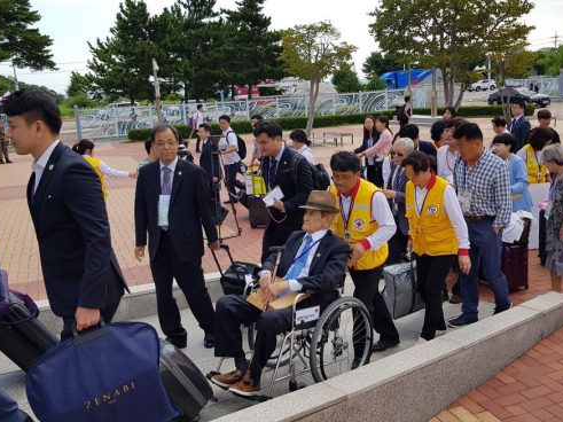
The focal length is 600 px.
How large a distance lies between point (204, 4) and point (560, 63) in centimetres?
3161

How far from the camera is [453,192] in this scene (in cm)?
450

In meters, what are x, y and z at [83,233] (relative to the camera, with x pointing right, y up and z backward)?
(-1.00, -0.11, -3.05)

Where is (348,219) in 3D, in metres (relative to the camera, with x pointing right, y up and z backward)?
(0.49, -0.06, -4.44)

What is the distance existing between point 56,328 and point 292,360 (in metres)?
2.55

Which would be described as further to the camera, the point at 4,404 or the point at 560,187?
the point at 560,187

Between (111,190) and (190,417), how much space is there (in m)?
11.6

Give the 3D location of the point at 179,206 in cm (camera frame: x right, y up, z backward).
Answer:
(-79, 3, -468)

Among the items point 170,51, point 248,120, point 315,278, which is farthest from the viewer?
point 170,51

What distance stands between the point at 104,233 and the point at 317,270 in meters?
1.47

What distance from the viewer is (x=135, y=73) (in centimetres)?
3788

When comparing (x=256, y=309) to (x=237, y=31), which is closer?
(x=256, y=309)

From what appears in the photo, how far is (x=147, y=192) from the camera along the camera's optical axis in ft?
15.8

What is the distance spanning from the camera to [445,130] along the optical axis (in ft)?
23.2

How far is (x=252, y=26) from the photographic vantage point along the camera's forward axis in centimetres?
4170

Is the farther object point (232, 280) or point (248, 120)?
point (248, 120)

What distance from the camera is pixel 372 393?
3.46m

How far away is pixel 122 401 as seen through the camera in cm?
289

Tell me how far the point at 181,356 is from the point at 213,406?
63 cm

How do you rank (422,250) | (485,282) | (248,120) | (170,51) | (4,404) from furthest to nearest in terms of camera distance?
(170,51) > (248,120) > (485,282) > (422,250) > (4,404)

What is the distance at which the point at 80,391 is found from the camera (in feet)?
9.22

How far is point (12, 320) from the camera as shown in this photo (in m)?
3.85

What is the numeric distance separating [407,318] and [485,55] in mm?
23124
